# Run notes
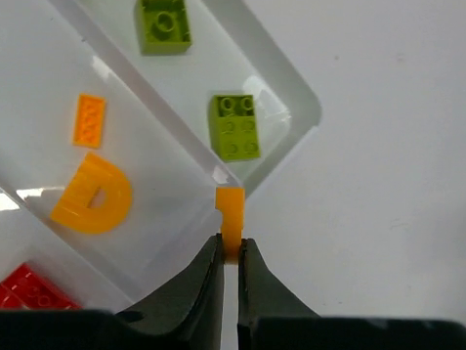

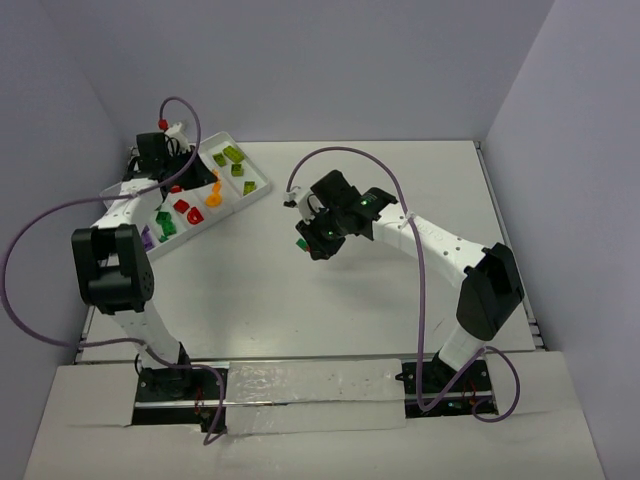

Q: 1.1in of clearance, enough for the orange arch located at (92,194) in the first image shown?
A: no
